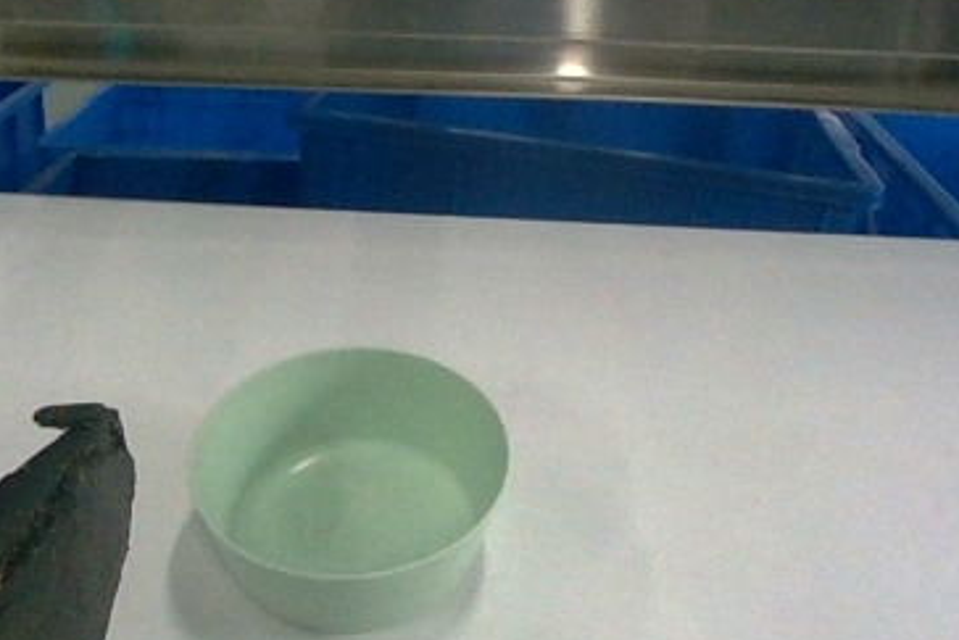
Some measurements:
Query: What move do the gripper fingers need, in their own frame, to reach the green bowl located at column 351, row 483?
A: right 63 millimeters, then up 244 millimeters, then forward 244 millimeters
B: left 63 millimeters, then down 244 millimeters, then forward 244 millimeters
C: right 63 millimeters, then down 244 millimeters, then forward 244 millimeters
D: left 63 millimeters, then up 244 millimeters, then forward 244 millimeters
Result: B
